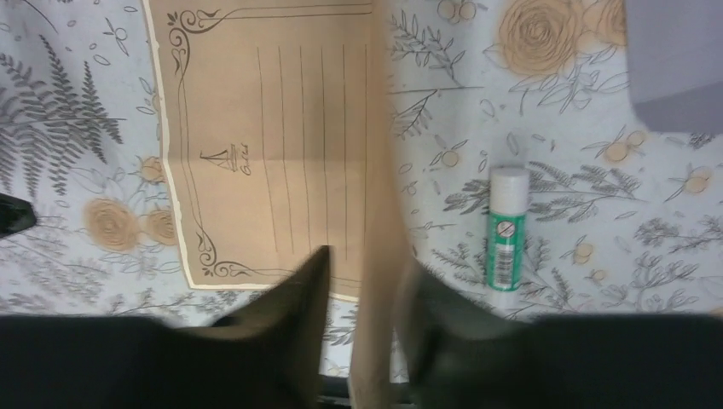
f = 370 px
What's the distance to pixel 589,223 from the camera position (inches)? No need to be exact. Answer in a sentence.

I'd estimate 8 in.

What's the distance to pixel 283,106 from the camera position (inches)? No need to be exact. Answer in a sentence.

I'd estimate 8 in.

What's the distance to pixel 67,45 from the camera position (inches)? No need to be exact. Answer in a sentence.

I'd estimate 8 in.

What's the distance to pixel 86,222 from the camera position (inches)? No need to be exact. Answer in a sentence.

I'd estimate 10 in.

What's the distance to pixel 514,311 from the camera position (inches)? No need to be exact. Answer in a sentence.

I'd estimate 9 in.

